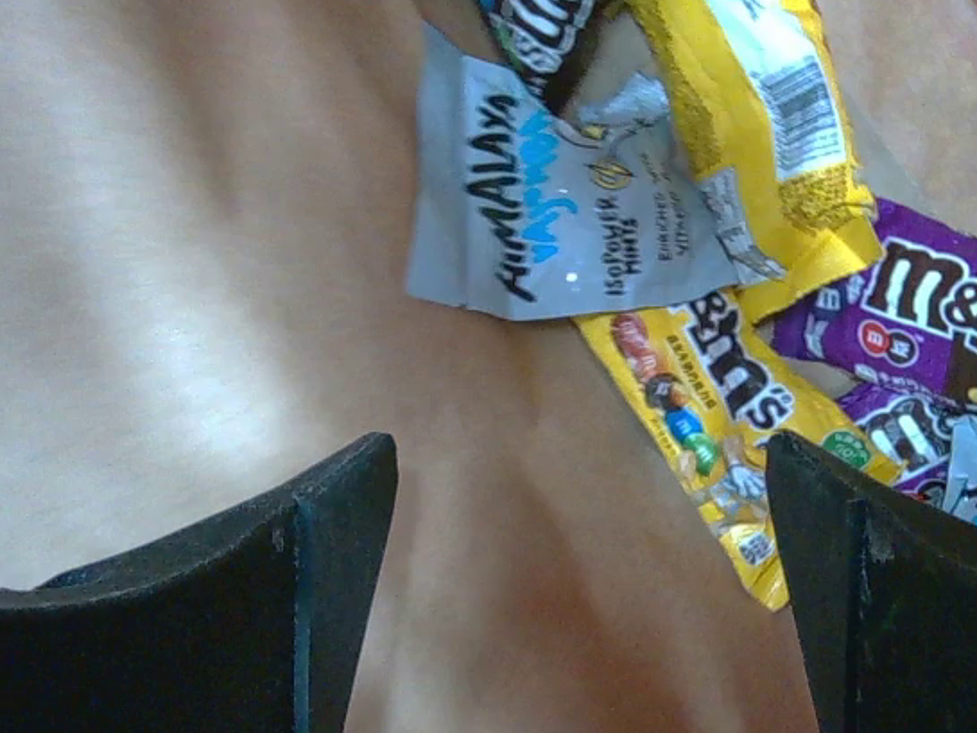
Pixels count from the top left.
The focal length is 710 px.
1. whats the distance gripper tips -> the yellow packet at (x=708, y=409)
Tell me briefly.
roughly 105 millimeters
